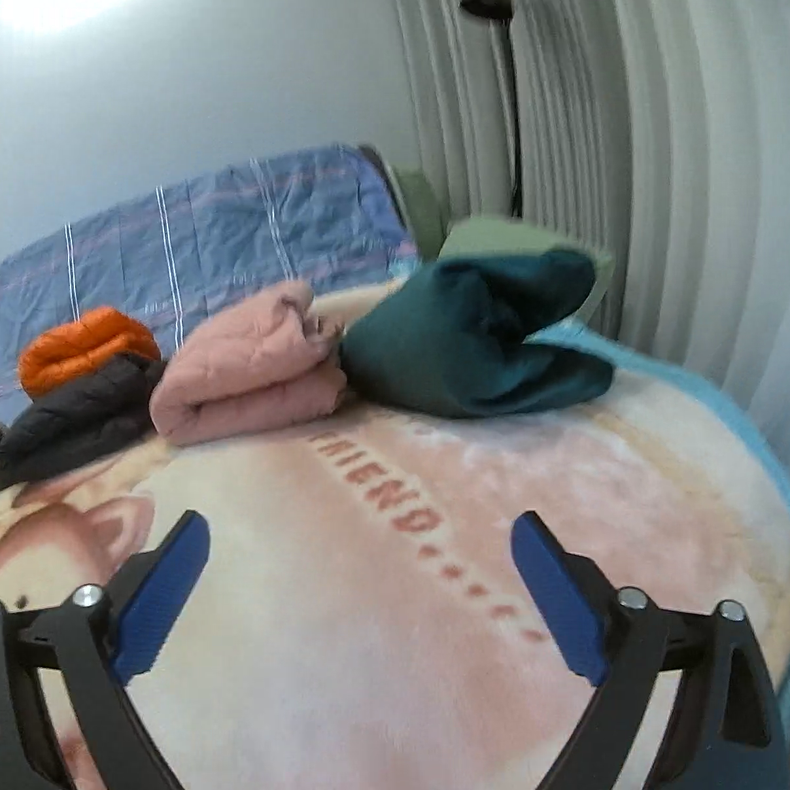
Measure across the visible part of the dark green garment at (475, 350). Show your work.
True span ≈ 14.3 cm
Opposite edges: (466, 258), (483, 417)
Apparent span = √((483 − 466)² + (417 − 258)²) = 160 px
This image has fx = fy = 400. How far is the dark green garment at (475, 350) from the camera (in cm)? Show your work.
Distance from the camera = focal length × true span ÷ apparent span = 400 × 14.3 ÷ 160 = 35.8 cm
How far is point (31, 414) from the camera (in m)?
0.41
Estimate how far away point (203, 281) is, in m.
0.98
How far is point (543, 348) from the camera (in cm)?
39.7
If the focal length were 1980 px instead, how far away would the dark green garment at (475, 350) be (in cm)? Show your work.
Distance from the camera = focal length × true span ÷ apparent span = 1980 × 14.3 ÷ 160 = 177.0 cm
